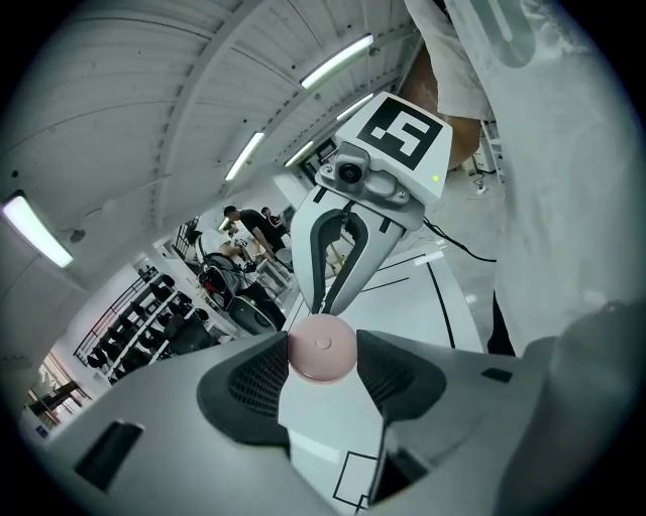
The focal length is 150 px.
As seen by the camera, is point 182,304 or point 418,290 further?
point 182,304

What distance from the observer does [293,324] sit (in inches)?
21.99

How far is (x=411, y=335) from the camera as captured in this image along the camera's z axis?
27.3 cm

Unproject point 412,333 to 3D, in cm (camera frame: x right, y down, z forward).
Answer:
(19.2, 16.0, 27.5)

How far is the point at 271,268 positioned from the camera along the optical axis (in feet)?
8.805

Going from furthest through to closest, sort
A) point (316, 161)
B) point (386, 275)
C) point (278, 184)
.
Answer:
point (316, 161) → point (278, 184) → point (386, 275)

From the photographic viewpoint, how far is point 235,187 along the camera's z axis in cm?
424.4

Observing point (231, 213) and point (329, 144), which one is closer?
point (231, 213)

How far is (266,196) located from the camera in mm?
4779

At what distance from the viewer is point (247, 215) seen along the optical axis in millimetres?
2041

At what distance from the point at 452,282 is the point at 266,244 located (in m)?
2.170

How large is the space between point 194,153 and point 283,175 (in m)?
3.502

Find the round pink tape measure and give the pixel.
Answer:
(322,349)

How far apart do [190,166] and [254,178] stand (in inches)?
110.50

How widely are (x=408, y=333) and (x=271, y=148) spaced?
192.42 inches

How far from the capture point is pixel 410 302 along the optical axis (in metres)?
0.334

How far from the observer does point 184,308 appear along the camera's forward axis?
203.4 centimetres

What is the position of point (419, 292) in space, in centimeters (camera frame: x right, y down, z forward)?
(24.5, 8.8, 33.8)
